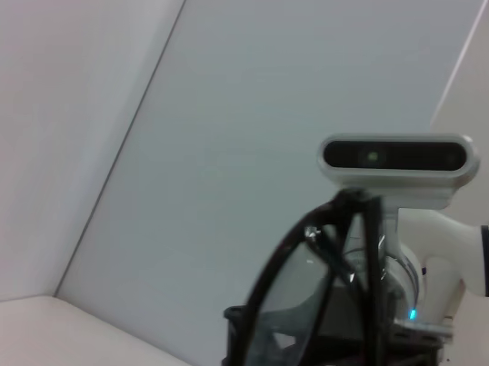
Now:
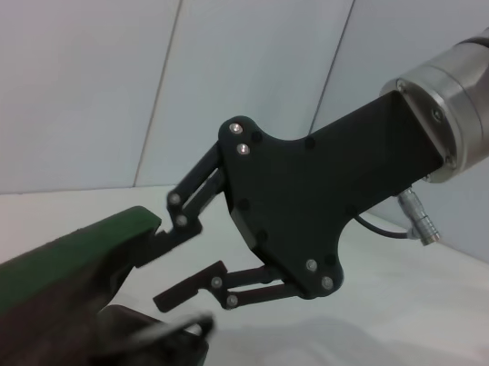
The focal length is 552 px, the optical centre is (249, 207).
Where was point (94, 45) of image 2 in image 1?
out of view
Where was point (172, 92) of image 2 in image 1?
out of view
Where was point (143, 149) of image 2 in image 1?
out of view
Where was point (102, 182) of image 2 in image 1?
out of view
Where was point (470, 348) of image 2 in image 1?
out of view
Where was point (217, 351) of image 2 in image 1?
out of view
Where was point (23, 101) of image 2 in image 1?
out of view
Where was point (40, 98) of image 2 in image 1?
out of view
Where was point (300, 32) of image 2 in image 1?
[71, 138]
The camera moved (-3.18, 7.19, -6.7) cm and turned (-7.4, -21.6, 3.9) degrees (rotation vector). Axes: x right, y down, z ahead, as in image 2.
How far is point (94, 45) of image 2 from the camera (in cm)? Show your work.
Match in image 1: out of view, so can't triangulate
Depth ≈ 48.0 cm
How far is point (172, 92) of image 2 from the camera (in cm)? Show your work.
Match in image 1: out of view, so can't triangulate
Depth ≈ 58.5 cm
